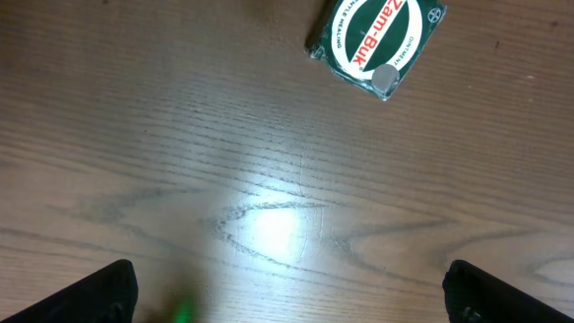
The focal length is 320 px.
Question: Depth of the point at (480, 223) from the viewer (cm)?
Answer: around 28.3 centimetres

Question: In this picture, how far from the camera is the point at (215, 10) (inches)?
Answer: around 8.1 inches

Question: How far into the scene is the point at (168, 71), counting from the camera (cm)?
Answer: around 22.2 centimetres

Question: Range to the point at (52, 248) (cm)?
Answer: around 28.4 centimetres

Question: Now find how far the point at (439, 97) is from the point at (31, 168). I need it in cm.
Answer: around 31.9 centimetres

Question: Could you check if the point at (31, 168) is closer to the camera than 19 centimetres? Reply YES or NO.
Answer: NO

